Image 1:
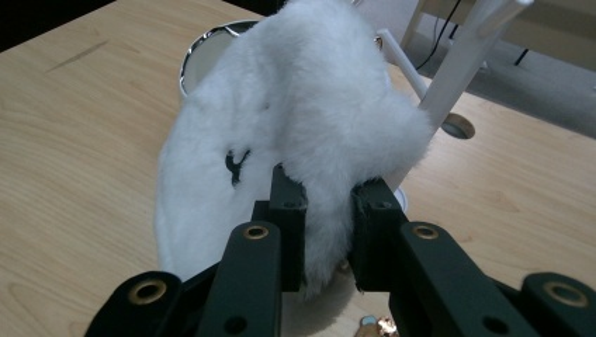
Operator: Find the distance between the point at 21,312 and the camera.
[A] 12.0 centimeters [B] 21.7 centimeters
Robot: B
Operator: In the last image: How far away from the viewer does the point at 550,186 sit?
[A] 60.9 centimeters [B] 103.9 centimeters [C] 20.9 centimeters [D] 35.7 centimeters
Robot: D
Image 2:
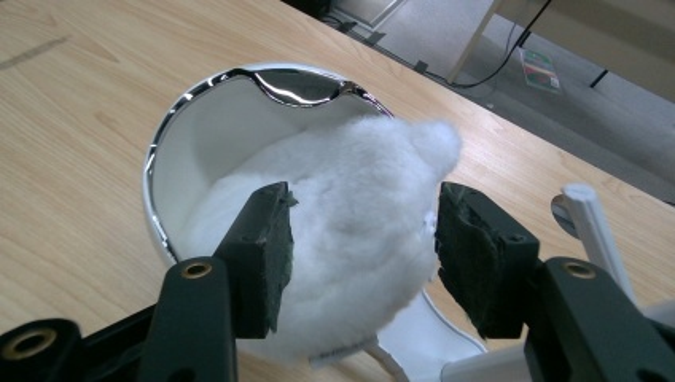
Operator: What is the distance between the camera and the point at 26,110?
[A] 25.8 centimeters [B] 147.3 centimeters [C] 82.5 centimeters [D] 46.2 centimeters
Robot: A
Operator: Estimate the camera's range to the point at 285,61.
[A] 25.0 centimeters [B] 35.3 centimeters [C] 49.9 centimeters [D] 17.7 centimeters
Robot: B
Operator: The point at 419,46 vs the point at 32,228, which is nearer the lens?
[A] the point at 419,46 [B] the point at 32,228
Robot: B
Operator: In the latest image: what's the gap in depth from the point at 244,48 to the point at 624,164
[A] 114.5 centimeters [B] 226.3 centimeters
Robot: A
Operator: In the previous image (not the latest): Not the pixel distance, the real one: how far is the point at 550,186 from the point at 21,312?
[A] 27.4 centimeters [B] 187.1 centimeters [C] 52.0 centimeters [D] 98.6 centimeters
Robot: C
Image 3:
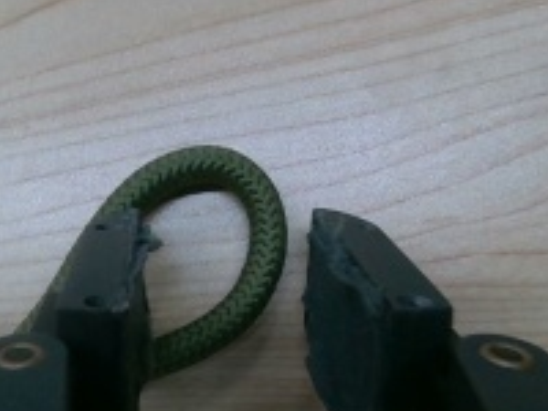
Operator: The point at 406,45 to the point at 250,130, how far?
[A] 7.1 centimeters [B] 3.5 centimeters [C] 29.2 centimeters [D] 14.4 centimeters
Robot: B
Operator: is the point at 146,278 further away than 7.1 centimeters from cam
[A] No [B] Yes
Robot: B
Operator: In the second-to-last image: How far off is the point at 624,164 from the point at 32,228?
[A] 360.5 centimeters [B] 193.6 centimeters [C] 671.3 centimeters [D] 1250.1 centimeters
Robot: B
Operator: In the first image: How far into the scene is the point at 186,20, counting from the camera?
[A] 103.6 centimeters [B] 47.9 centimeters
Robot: B
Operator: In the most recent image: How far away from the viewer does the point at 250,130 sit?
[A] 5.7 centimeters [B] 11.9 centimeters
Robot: B
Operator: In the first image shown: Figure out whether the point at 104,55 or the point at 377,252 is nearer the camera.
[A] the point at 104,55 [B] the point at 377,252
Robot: B
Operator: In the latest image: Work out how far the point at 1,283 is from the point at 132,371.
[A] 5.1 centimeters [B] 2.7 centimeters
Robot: A
